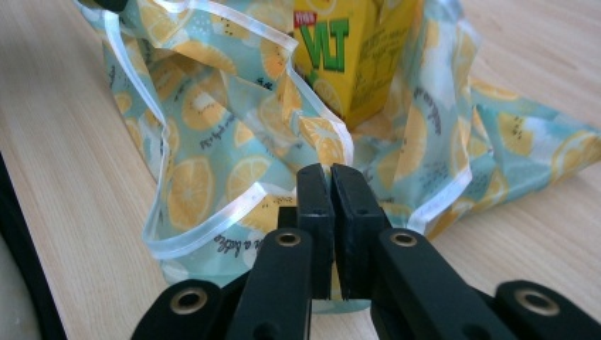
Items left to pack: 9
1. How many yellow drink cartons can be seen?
There is one yellow drink carton.
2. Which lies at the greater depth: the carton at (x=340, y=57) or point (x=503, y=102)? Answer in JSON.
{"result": "point (x=503, y=102)"}
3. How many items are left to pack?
9 items
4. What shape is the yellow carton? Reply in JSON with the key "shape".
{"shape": "rectangular box"}
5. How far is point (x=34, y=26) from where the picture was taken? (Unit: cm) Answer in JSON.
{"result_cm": 29.8}
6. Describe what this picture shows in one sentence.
A black gripper is in front of a light blue bag with a lemon print, which lies open on a light wood-look surface with a yellow drink carton in it.
